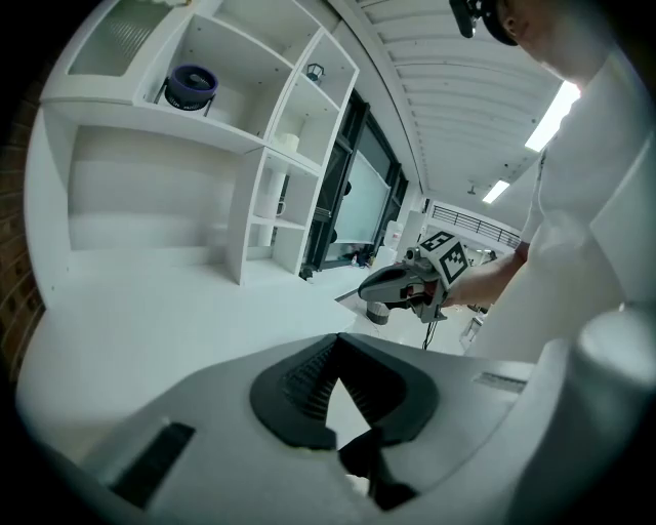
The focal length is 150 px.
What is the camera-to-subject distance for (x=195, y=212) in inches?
21.66

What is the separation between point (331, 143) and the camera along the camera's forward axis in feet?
1.963

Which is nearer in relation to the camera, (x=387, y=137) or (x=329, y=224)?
(x=329, y=224)

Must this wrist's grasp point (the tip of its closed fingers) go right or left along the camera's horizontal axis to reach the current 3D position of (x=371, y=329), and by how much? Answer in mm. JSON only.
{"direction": "right", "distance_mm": 485}

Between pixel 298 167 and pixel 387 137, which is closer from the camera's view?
pixel 298 167

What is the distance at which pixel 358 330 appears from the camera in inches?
65.66

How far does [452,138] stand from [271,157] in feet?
9.296

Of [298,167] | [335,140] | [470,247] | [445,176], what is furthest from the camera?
[470,247]

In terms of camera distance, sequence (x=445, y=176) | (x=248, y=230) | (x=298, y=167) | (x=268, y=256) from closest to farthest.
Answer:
(x=248, y=230)
(x=298, y=167)
(x=268, y=256)
(x=445, y=176)

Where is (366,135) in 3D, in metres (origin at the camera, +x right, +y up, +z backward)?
(0.502, 1.767, -1.782)

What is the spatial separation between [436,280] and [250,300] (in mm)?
525

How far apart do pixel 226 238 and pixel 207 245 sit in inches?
3.98

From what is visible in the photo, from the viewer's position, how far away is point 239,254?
0.532 meters

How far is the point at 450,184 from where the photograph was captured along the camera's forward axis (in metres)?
3.041

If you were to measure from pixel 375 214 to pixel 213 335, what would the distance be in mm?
2966

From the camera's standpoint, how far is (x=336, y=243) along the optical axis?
2.300 m

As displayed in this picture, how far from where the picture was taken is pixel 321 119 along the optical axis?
0.601m

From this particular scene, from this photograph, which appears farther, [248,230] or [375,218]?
[375,218]

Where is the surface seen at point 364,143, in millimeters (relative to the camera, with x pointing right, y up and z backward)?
(468, 1649, -1806)

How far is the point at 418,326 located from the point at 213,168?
270.9 cm

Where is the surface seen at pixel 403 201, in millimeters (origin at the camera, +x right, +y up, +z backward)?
(1851, 1544, -3579)

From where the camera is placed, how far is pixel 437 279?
0.722ft

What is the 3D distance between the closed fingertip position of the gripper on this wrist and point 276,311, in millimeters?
428

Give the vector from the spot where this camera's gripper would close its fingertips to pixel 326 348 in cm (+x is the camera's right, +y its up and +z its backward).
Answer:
(-1.1, -0.2, 1.8)

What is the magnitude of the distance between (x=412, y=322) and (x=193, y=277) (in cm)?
251.3

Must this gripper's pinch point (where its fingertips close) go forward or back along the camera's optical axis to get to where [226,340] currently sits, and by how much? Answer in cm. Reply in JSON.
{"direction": "forward", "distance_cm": 19.9}

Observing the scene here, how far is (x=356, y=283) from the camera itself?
2.360m
